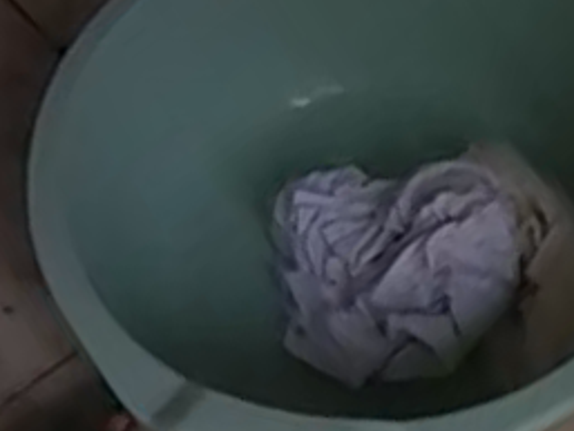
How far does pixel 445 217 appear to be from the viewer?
0.768 meters

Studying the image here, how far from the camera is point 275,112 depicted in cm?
85.3

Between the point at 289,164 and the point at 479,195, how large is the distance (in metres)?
0.142

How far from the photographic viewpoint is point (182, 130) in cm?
83.0

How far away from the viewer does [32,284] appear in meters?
0.862

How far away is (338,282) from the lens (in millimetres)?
809

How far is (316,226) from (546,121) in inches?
6.77

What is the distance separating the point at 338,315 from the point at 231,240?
0.282 feet

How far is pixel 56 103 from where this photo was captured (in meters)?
0.788

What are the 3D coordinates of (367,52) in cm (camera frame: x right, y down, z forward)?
(5.1, -10.4, 86.0)

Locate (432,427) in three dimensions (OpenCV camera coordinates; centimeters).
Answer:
(6.9, 10.1, 64.6)

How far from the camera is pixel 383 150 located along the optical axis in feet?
2.871

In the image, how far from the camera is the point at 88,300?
81.8cm

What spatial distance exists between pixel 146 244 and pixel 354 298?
13.0 centimetres

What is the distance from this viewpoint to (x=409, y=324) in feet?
2.545

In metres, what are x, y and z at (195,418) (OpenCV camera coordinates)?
(-0.043, 0.096, 0.646)

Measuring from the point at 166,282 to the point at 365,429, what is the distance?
221 millimetres
